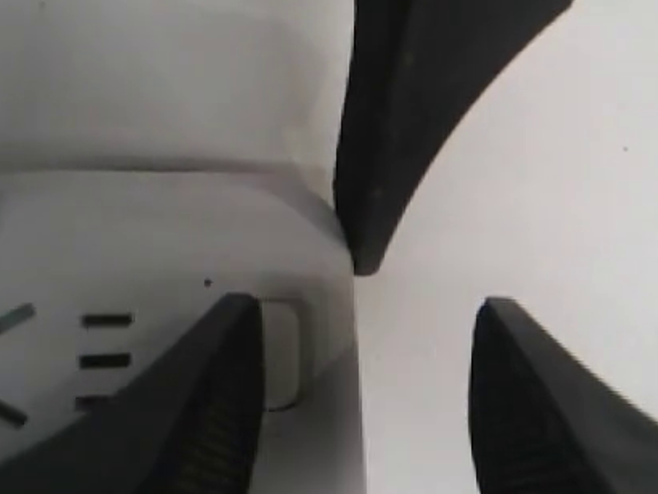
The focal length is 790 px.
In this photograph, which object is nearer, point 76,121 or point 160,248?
point 160,248

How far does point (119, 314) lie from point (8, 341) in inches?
0.63

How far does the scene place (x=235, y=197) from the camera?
0.134m

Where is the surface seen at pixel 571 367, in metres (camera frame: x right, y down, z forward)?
(0.029, 0.014, 0.095)

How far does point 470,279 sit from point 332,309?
4.9 centimetres

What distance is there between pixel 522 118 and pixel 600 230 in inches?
1.23

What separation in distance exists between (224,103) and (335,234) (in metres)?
0.046

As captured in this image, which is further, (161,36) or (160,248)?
(161,36)

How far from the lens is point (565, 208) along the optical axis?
178mm

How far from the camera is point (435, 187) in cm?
17.4

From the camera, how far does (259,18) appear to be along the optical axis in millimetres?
170

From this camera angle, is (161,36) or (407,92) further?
(161,36)

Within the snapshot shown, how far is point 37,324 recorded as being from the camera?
4.88 inches

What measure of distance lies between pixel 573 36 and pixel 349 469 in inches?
4.66

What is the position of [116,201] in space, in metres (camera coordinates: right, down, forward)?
(-0.035, -0.007, 0.131)

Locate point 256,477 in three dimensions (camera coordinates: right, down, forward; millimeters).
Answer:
(-11, 34, 125)

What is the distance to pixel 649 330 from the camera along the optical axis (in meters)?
0.176

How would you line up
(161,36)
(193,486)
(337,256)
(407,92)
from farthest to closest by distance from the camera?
1. (161,36)
2. (337,256)
3. (407,92)
4. (193,486)

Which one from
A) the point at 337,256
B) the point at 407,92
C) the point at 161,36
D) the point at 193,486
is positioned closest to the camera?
the point at 193,486

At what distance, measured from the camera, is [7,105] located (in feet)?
0.519

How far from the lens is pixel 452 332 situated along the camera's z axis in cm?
16.8

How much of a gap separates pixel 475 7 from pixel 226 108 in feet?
0.252

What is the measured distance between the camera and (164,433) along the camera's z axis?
8.0 cm
